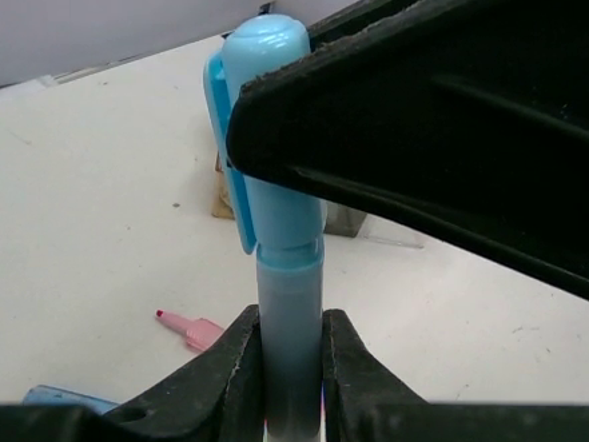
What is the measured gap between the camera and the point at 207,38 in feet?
2.698

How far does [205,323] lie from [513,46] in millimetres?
390

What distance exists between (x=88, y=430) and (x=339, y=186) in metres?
0.060

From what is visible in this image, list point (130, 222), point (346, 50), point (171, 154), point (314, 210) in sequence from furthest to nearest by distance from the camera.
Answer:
point (171, 154) > point (130, 222) > point (314, 210) > point (346, 50)

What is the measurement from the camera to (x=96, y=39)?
674 mm

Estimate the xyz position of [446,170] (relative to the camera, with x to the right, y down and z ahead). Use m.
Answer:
(0.025, -0.008, 0.088)

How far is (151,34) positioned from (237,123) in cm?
71.6

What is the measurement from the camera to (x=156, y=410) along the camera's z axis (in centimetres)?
7.5

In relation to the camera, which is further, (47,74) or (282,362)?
(47,74)

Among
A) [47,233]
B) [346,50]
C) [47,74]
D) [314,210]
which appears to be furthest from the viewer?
[47,74]

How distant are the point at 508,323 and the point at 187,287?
328 millimetres

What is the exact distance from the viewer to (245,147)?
8.7 centimetres

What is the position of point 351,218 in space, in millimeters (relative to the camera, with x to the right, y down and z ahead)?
(59, -2, 539)

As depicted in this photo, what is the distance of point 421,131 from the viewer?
0.279 feet

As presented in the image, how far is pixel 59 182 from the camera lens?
517mm

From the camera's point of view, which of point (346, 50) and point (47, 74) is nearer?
point (346, 50)

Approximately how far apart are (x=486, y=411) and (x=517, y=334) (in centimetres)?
54.9

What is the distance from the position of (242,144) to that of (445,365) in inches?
17.48

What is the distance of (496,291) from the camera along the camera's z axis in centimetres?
55.9

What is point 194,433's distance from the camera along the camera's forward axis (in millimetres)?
59

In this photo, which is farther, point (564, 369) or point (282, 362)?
point (564, 369)

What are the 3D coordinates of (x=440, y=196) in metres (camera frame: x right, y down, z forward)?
(0.025, -0.004, 0.090)

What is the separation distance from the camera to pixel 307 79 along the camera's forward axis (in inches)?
3.26
